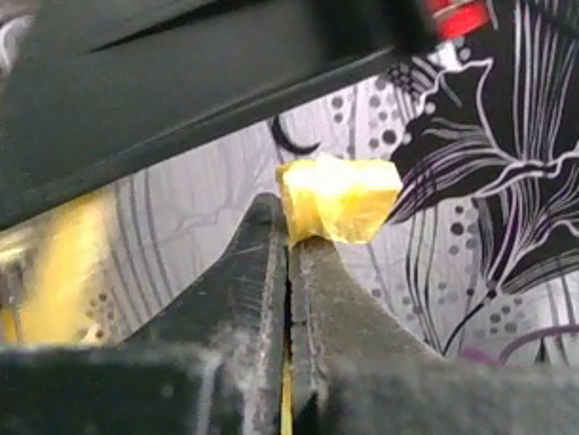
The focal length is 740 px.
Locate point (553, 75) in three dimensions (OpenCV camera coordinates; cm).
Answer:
(25.9, -14.0, 71.0)

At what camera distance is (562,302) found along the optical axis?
832 millimetres

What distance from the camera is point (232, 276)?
0.340 feet

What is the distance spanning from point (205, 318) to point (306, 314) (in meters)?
0.012

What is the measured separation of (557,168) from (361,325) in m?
0.724

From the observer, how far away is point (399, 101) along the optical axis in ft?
2.465

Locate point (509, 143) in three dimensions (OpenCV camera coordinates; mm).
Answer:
(227, -77, 753)

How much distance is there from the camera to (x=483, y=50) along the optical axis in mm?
710

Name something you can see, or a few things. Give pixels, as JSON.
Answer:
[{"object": "trash bag", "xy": [340, 200]}]

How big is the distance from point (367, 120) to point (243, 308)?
0.690m

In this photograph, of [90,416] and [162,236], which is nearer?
[90,416]

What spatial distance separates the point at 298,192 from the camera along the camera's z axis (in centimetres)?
12.7

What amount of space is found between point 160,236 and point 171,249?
21 millimetres

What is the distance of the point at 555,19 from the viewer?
68.3 centimetres

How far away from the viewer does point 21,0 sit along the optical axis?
2.426 feet

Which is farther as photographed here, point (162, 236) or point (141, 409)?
point (162, 236)

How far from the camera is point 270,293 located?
99mm
